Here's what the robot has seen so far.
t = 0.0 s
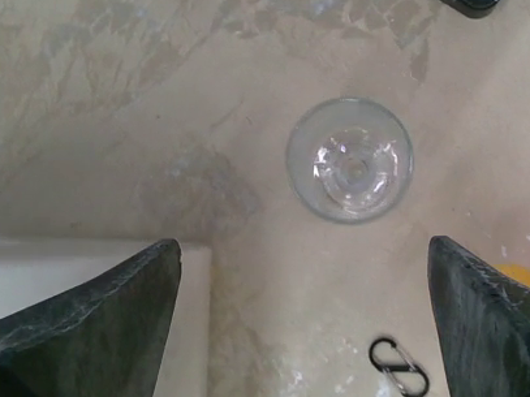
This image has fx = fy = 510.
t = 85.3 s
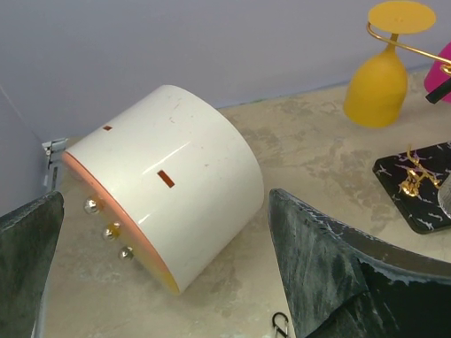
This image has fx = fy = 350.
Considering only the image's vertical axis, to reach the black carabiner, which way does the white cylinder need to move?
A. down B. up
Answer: A
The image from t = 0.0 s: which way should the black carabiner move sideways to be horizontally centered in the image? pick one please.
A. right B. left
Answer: B
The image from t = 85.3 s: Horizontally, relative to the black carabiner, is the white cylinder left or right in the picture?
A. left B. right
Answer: A
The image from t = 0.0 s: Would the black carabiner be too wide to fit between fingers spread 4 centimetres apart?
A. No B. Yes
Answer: A
